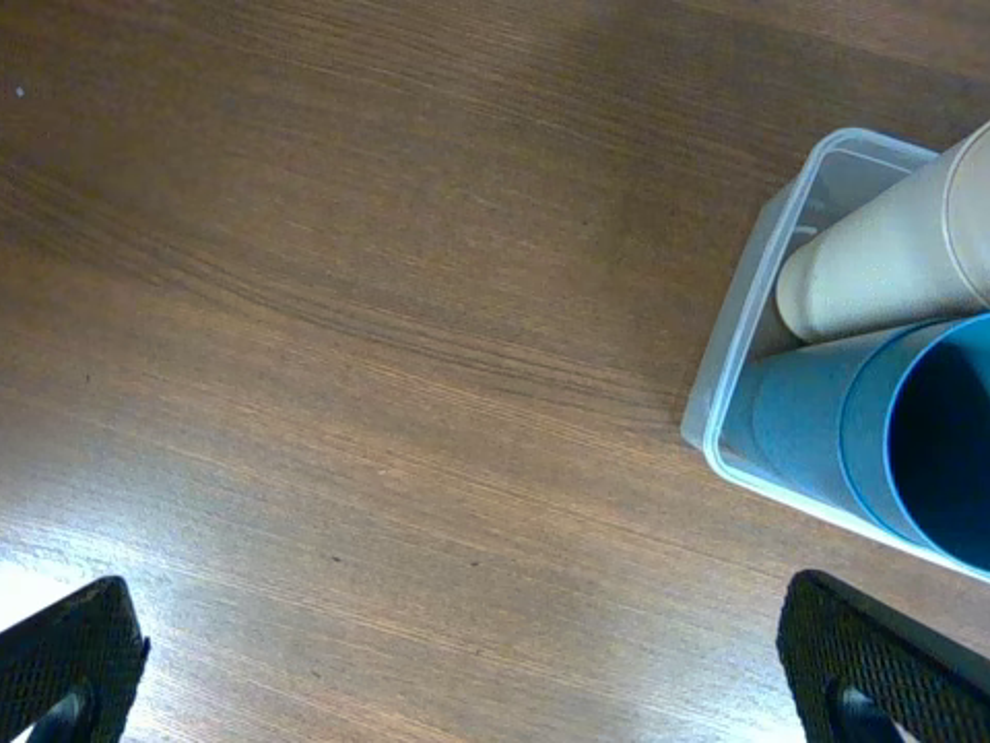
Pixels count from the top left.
(1) camera to the blue cup seen at [941, 424] distance pls
Solution: ~315mm
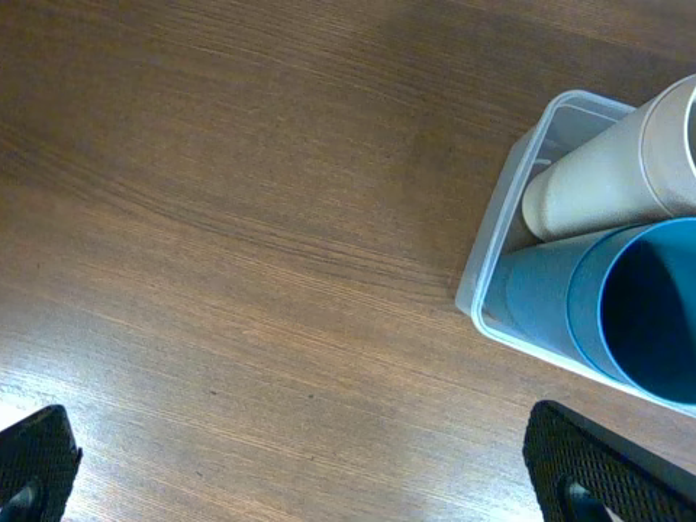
(2) camera to the container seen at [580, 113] distance pls
Solution: ~329mm
